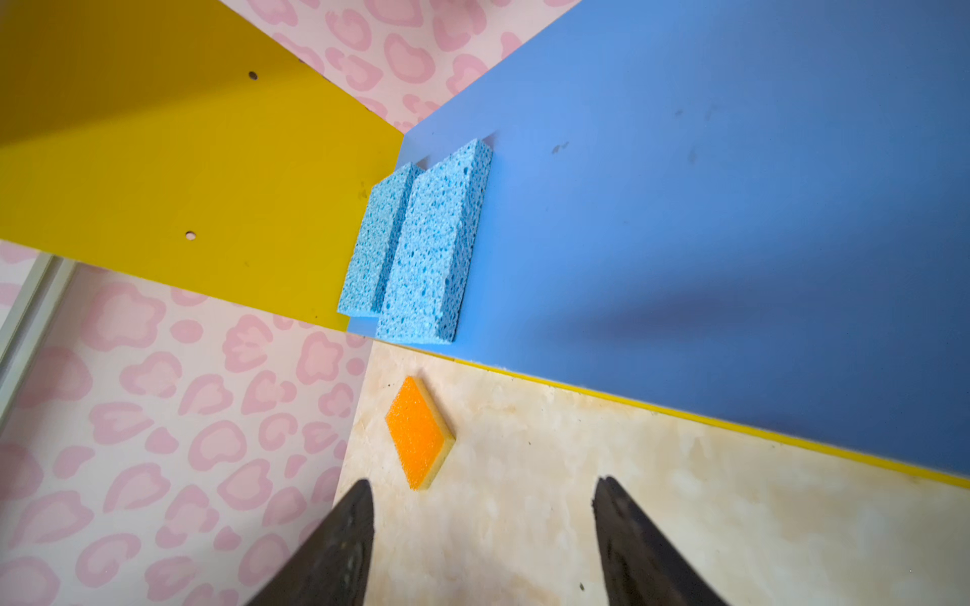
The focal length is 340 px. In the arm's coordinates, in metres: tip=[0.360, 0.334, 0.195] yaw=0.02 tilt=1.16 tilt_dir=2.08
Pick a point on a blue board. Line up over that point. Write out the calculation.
Blue board: pixel (722, 257)
Spot straight below the gripper: (703, 492)
Gap right in the picture ≈ 0.066 m
Gap up in the picture ≈ 0.061 m
Picture right, in the arm's axes = (cos(yaw), sin(yaw)) = (cos(0.02), sin(0.02)) = (1.000, 0.020)
Picture up, in the arm's axes = (-sin(yaw), cos(yaw)) = (-0.020, 1.000)
Move = gap right × picture right + gap up × picture up = 0.066 × (1.000, 0.020) + 0.061 × (-0.020, 1.000) = (0.065, 0.062) m
Goal = tip + move = (0.360, 0.334) + (0.065, 0.062) = (0.425, 0.396) m
Distance to move = √(0.065² + 0.062²) = 0.090 m
Lined up already (within 0.02 m)? 0.090 ≥ 0.02, so no
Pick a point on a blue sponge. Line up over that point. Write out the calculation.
Blue sponge: pixel (429, 272)
Spot straight below the gripper: (703, 492)
Gap right in the picture ≈ -0.073 m
Gap up in the picture ≈ 0.114 m
Picture right, in the arm's axes = (cos(yaw), sin(yaw)) = (cos(0.02), sin(0.02)) = (1.000, 0.020)
Picture up, in the arm's axes = (-sin(yaw), cos(yaw)) = (-0.020, 1.000)
Move = gap right × picture right + gap up × picture up = -0.073 × (1.000, 0.020) + 0.114 × (-0.020, 1.000) = (-0.075, 0.113) m
Goal = tip + move = (0.360, 0.334) + (-0.075, 0.113) = (0.285, 0.447) m
Distance to move = √((-0.075)² + 0.113²) = 0.136 m
Lined up already (within 0.02 m)? 0.136 ≥ 0.02, so no
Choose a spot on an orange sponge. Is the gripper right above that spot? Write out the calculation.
Orange sponge: pixel (422, 436)
Spot straight below the gripper: (703, 492)
Gap right in the picture ≈ -0.273 m
Gap up in the picture ≈ 0.055 m
Picture right, in the arm's axes = (cos(yaw), sin(yaw)) = (cos(0.02), sin(0.02)) = (1.000, 0.020)
Picture up, in the arm's axes = (-sin(yaw), cos(yaw)) = (-0.020, 1.000)
Move = gap right × picture right + gap up × picture up = -0.273 × (1.000, 0.020) + 0.055 × (-0.020, 1.000) = (-0.274, 0.050) m
Goal = tip + move = (0.360, 0.334) + (-0.274, 0.050) = (0.086, 0.384) m
Distance to move = √((-0.274)² + 0.050²) = 0.279 m
Lined up (within 0.02 m)? 0.279 ≥ 0.02, so no
